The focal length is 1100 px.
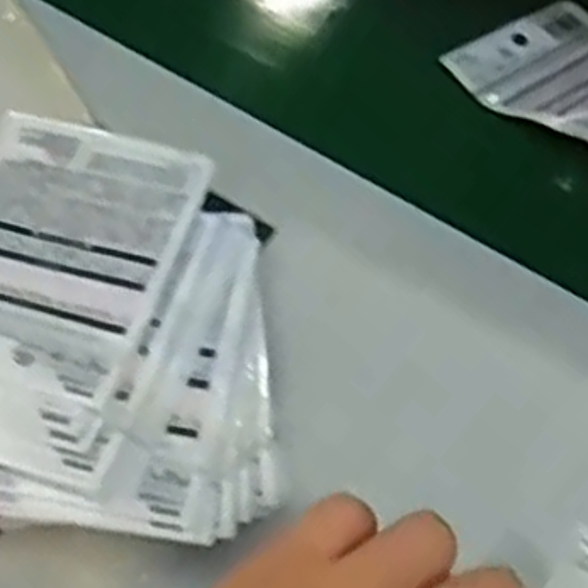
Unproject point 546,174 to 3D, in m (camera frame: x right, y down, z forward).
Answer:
(0.123, -0.059, 0.552)

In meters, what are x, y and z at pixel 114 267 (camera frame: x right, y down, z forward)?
(-0.072, -0.011, 0.441)

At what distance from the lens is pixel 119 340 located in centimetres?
41.4

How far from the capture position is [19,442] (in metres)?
0.38

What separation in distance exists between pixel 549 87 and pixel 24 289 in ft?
0.98

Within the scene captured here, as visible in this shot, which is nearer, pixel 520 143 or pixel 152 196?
pixel 152 196

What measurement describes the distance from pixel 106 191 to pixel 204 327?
0.08m

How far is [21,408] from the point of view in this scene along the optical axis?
38.7 centimetres

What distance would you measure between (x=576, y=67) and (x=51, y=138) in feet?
0.92

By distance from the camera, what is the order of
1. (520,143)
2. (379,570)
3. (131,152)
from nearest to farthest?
1. (379,570)
2. (131,152)
3. (520,143)

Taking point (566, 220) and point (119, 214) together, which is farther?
point (566, 220)

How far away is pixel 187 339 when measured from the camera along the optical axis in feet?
1.40

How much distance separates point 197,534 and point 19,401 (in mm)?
79

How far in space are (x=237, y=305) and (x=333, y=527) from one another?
13.5 cm

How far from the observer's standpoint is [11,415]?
15.18 inches

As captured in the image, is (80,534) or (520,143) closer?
(80,534)

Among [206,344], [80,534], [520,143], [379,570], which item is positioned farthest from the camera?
[520,143]

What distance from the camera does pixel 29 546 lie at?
0.38 meters

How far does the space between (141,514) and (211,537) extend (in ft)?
0.08

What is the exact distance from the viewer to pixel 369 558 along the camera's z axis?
325 mm

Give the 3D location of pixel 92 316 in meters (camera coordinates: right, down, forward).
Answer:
(-0.079, 0.009, 0.425)

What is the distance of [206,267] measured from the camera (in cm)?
45.1

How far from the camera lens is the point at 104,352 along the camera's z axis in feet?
1.33
